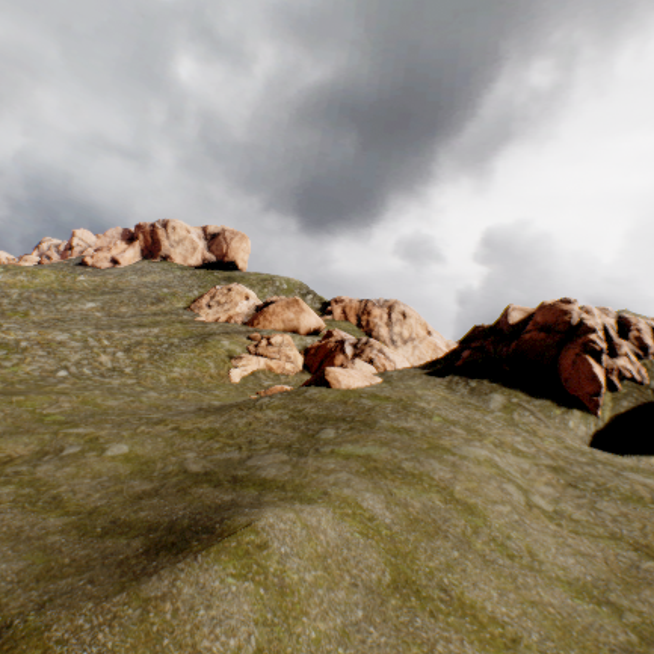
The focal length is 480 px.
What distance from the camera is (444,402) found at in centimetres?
2243

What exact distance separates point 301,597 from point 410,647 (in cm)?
168

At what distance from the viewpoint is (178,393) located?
31936 millimetres

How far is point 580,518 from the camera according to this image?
14.0 meters

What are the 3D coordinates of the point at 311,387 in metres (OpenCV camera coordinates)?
(-0.84, 2.81, 23.56)

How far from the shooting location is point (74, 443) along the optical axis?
17.2m

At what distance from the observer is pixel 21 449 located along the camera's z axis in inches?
643

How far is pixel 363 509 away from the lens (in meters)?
10.9

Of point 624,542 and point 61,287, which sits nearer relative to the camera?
point 624,542

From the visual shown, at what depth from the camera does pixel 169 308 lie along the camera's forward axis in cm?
6803

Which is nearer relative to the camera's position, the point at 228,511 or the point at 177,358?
the point at 228,511

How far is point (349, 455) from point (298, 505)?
4.46 metres

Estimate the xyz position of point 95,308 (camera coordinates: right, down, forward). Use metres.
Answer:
(-31.24, -2.40, 62.32)

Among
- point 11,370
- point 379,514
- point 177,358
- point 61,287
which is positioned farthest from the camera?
point 61,287

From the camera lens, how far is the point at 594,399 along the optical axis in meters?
22.9

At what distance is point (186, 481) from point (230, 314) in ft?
171

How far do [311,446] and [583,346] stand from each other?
1522 cm

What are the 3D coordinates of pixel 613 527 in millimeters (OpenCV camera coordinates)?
(7197, 5023, 13793)

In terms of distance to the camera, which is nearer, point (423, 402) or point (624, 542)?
point (624, 542)

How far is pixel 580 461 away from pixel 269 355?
31.0 m

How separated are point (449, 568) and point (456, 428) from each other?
947 centimetres

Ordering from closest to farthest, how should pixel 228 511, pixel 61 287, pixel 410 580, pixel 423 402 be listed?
pixel 410 580 → pixel 228 511 → pixel 423 402 → pixel 61 287

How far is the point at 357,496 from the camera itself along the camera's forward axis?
11.5m
